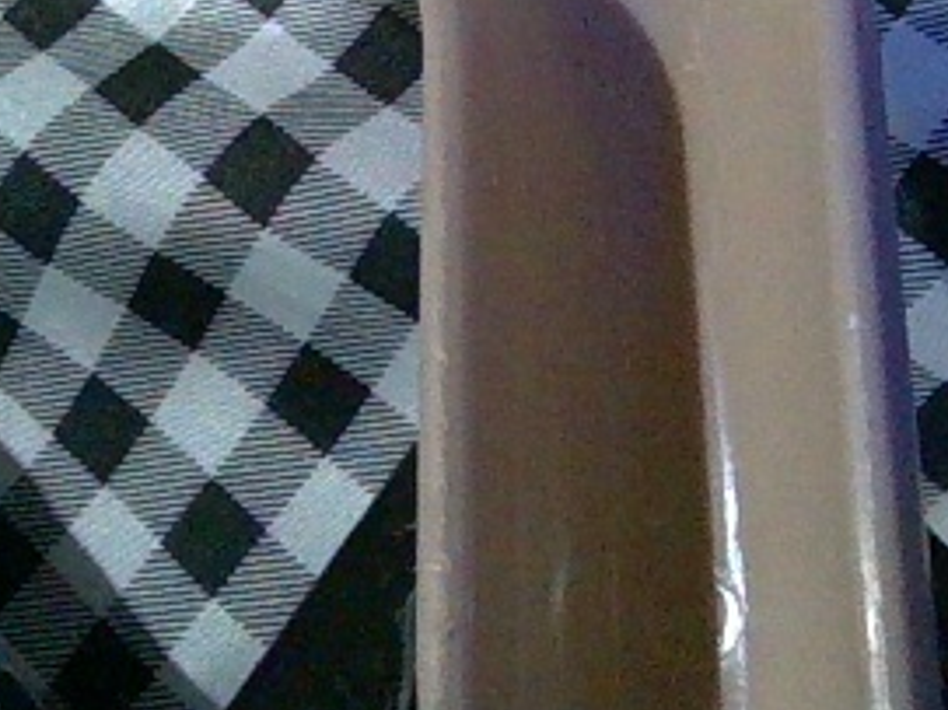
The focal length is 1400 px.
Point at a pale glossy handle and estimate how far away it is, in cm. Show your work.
Location: (680, 708)
Endpoints: (426, 442), (909, 440)
Span in the image = sqrt((909 - 426)^2 + (442 - 440)^2) = 483 px
Real span: about 2.7 cm
Distance from the camera = focal length * real span / span in the image = 1400 * 2.7 / 483 = 7.8 cm
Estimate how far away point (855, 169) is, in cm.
8.1
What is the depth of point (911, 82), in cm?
15.3
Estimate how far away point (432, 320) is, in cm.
8.3
